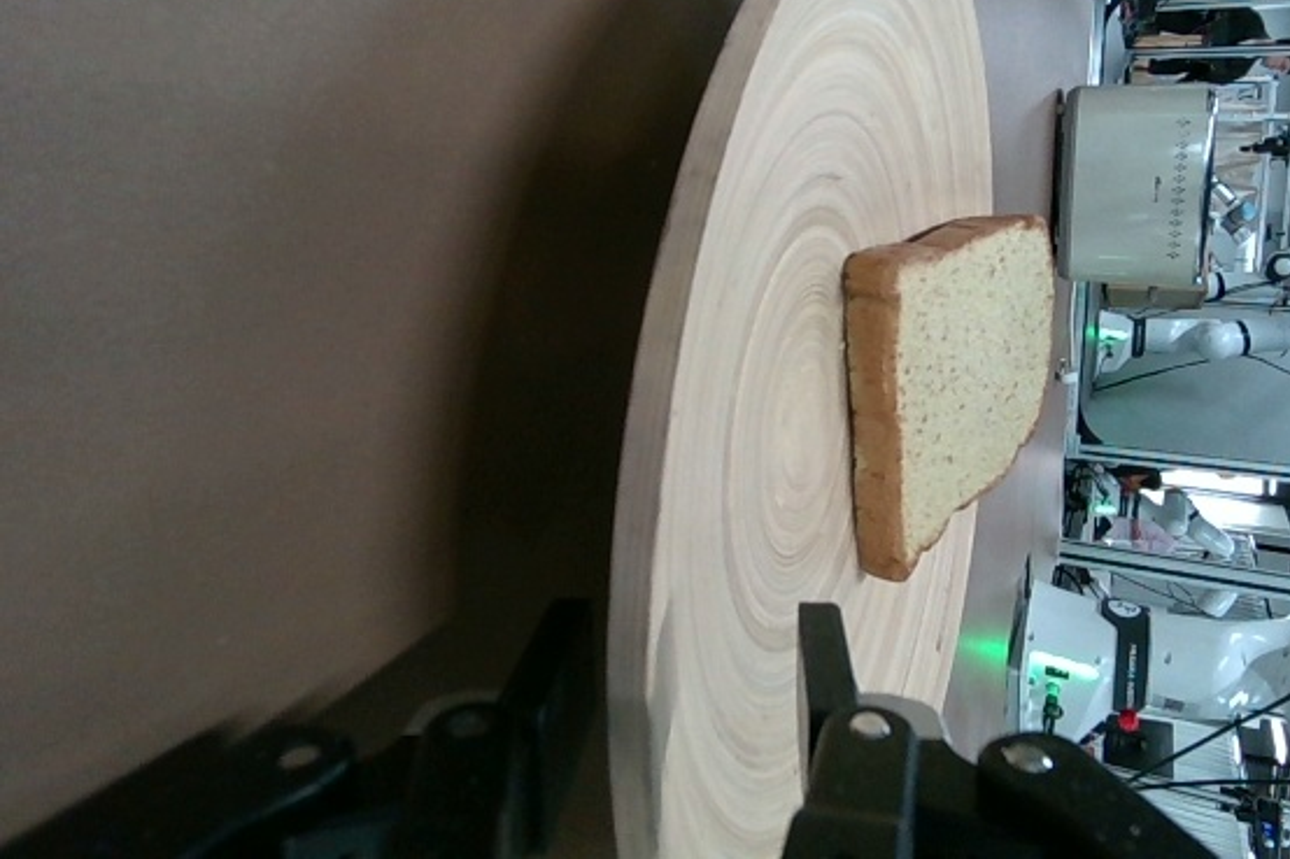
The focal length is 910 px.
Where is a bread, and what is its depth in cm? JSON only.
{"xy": [948, 310], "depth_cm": 31.7}
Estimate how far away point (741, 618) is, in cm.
22.7
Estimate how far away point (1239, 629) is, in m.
1.014
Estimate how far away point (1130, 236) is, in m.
1.075
